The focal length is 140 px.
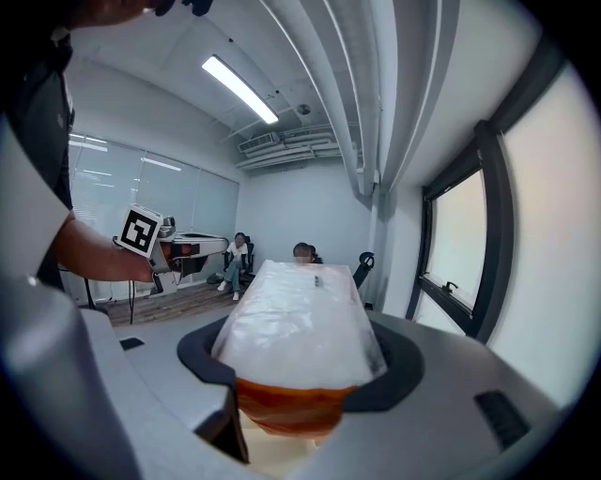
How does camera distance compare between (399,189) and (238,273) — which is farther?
(238,273)

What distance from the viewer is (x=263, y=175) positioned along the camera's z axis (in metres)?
3.291

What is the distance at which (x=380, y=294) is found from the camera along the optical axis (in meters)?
1.681

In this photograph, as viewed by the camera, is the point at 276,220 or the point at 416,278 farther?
the point at 276,220

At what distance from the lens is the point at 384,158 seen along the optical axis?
1259mm

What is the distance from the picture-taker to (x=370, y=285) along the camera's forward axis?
2181 millimetres

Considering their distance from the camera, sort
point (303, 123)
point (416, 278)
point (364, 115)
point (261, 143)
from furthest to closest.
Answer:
1. point (261, 143)
2. point (303, 123)
3. point (416, 278)
4. point (364, 115)

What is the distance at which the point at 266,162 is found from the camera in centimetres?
282.6

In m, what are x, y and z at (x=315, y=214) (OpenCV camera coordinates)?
(0.302, -0.487, 2.735)

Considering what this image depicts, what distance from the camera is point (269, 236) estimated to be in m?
3.191

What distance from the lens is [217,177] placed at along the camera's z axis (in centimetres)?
277.6

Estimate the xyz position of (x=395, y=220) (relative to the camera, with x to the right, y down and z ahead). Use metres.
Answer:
(0.936, -0.181, 1.240)

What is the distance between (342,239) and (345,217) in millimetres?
414

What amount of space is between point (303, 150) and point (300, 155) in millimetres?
174

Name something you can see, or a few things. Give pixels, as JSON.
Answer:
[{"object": "tissue pack", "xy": [295, 322]}]

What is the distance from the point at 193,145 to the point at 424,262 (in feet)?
13.101

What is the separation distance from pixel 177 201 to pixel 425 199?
3.588m

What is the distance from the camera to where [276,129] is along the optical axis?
2523 millimetres
